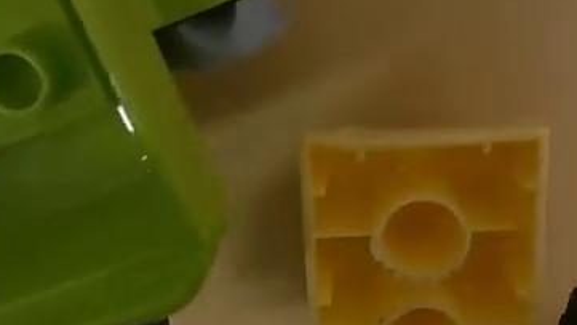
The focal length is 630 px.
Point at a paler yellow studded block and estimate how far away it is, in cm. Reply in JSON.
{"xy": [422, 221], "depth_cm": 9.1}
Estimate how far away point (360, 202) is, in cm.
8.8
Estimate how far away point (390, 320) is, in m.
0.09
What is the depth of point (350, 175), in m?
0.09
